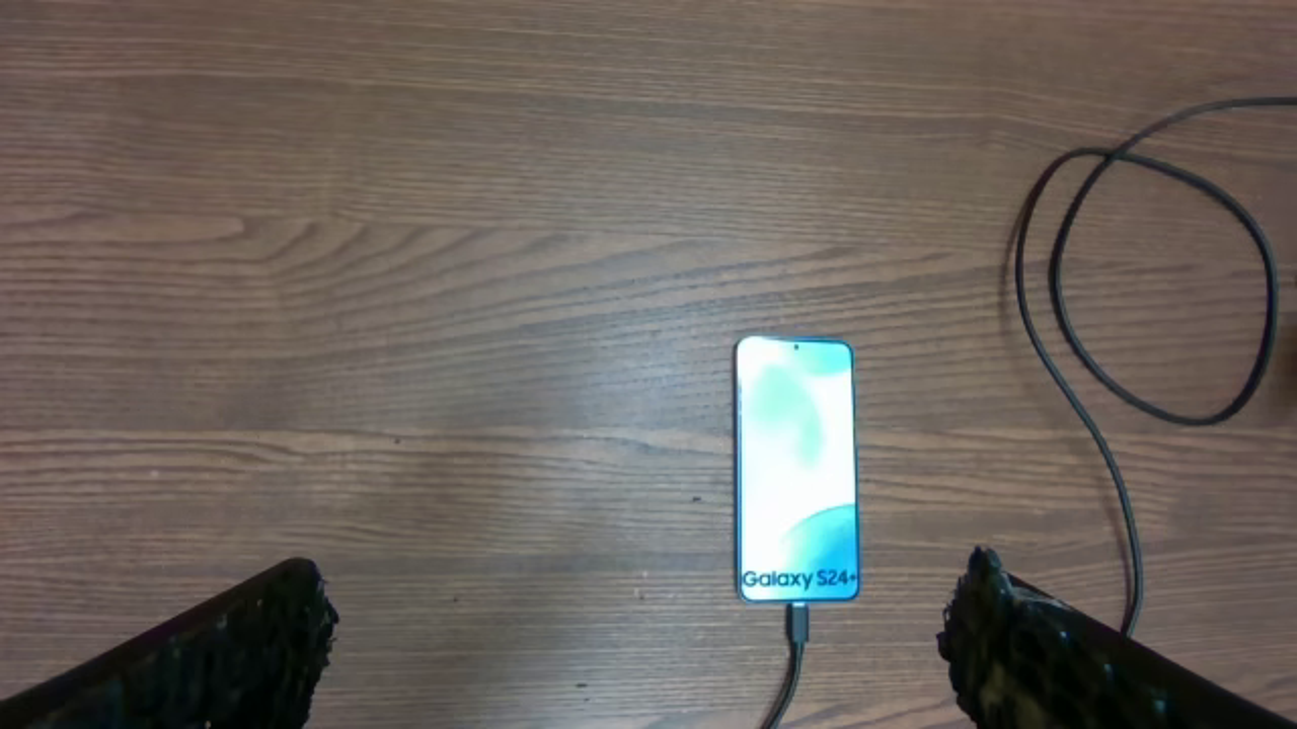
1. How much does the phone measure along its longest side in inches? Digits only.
6.2
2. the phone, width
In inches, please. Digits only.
3.0
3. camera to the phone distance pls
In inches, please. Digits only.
16.1
